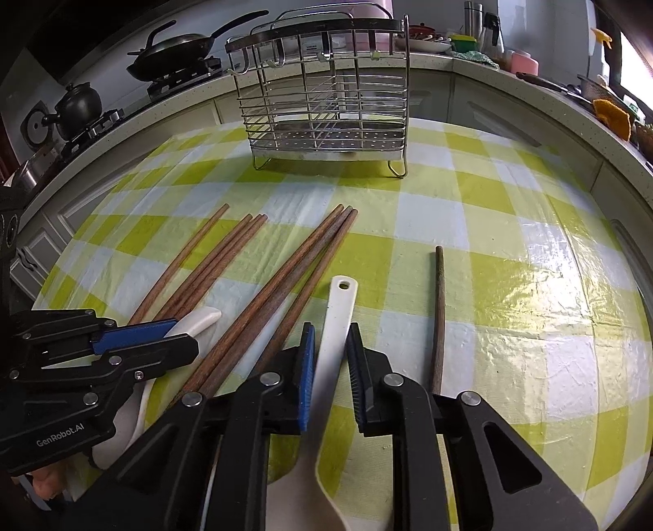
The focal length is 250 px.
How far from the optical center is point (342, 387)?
4.66 inches

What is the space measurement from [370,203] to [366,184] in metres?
0.028

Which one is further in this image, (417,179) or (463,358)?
(417,179)

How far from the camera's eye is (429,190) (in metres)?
0.207

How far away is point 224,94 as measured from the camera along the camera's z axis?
0.419 metres

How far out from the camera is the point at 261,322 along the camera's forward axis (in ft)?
0.468

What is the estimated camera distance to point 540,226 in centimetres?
17.1

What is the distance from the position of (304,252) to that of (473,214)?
0.475 feet

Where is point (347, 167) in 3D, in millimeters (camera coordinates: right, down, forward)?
(20, -103, 240)

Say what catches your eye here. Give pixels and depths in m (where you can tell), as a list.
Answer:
- single dark stick (438, 319): 0.132 m
- white plastic spoon (336, 326): 0.122 m
- black pot (77, 108)
- wok (175, 49)

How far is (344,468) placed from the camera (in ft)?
0.303

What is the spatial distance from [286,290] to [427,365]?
9.4cm

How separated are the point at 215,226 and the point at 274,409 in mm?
181

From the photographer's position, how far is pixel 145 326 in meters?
0.116

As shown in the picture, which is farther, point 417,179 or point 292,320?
point 417,179

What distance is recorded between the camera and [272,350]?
131mm

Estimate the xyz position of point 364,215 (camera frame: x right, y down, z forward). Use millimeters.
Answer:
(29, -42, 194)

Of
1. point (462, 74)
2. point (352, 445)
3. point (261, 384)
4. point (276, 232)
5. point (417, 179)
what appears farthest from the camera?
point (462, 74)
